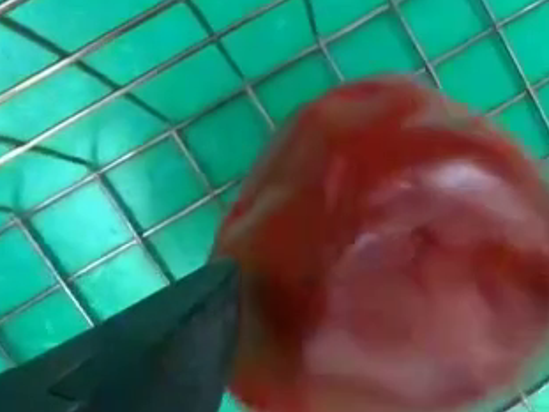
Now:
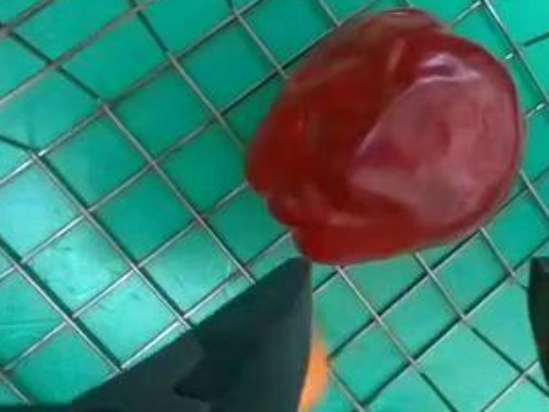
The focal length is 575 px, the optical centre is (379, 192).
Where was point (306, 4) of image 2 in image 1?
[396, 38]
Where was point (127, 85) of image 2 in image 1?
[198, 109]
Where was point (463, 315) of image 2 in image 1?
[524, 396]
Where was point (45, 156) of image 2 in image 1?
[104, 173]
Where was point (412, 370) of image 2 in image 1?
out of view
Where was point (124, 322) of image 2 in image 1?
hidden
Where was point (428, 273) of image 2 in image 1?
hidden
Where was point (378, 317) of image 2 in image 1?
hidden
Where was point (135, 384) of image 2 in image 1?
on the gripper
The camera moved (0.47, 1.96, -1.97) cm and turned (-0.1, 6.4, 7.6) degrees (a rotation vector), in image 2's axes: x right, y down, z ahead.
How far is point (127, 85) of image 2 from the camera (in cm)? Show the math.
Match in image 1: (198, 109)
Lens distortion: small
Corrected for the turn = (198, 109) rotated by (0.1, -6.4, -7.6) degrees = (115, 134)
Shift in y = 134 - 85 = 49 px
Pixels from centre = 134 - 192 = -58 px
Depth = (focal length * move down - pixels from centre * move ahead) / shift = (575 * 1.96 - (-58) * (-1.97)) / 49 = (1127 - 114.26) / 49 = 1012.74 / 49 = 20.7 cm
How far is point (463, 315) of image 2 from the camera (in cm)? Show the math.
Match in image 1: (524, 396)
Lens distortion: small
Corrected for the turn = (524, 396) rotated by (0.1, -6.4, -7.6) degrees = (482, 374)
Shift in y = 374 - 315 = 59 px
Pixels from centre = 374 - 192 = 182 px
Depth = (focal length * move down - pixels from centre * move ahead) / shift = (575 * 1.96 - 182 * (-1.97)) / 59 = (1127 - (-358.54)) / 59 = 1485.54 / 59 = 25.2 cm
